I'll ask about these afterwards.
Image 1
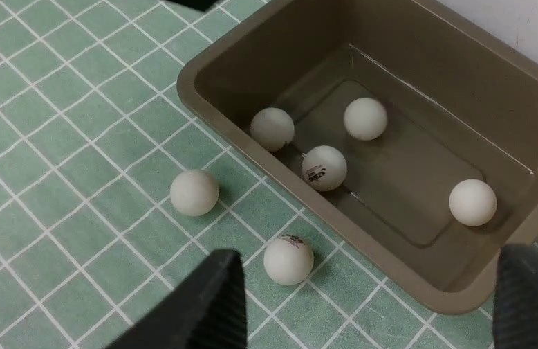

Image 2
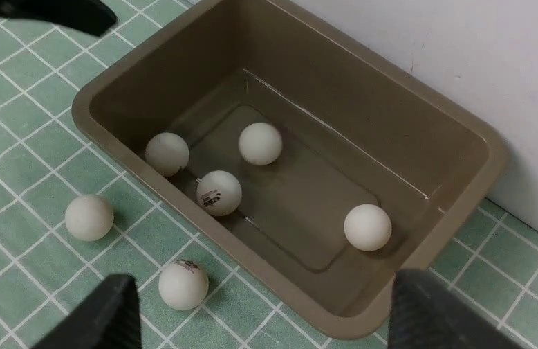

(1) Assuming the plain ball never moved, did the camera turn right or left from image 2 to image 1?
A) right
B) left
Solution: B) left
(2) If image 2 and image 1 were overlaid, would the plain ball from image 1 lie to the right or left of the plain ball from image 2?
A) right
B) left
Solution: A) right
